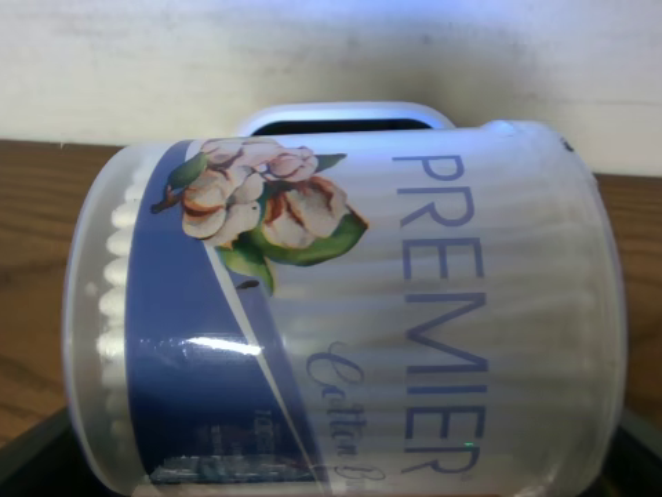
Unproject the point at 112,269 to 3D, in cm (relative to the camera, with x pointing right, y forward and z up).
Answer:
(-3.2, 6.5, -0.3)

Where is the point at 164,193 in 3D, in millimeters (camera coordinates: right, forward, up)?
(-26, 69, 8)

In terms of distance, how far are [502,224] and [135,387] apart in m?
0.056

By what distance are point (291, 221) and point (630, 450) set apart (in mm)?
60

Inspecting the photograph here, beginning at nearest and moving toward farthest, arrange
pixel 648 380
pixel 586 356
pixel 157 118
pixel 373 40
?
pixel 586 356 < pixel 373 40 < pixel 648 380 < pixel 157 118

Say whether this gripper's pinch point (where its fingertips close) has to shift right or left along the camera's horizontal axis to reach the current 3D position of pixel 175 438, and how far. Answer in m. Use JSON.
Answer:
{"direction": "left", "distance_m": 0.021}

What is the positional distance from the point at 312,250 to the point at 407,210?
1.5 centimetres

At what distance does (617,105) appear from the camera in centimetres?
19.9

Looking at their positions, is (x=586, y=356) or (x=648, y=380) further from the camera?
(x=648, y=380)

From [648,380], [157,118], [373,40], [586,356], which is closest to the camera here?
[586,356]

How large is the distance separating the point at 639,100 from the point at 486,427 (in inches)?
7.76

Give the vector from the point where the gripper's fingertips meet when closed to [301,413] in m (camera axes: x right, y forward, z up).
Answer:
(-0.004, -0.035, 0.012)

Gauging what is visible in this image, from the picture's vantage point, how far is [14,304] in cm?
22.9

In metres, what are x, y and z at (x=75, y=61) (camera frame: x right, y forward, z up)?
(-0.119, 0.206, 0.087)

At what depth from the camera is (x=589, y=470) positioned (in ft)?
0.217

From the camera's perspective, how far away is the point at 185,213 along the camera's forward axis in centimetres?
6.7

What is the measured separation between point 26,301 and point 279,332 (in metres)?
0.227

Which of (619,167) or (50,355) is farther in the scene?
(619,167)

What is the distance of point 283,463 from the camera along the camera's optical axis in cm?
6.3

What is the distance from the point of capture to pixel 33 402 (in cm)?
21.1

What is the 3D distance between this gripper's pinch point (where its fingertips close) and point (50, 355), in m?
0.186

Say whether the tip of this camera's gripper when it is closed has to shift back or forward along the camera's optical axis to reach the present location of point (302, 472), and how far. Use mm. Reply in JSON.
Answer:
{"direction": "back", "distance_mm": 32}

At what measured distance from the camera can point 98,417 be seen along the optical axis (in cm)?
6.2

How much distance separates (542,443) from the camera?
2.46 inches

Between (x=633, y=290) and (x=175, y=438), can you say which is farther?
(x=633, y=290)

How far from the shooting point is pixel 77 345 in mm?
62
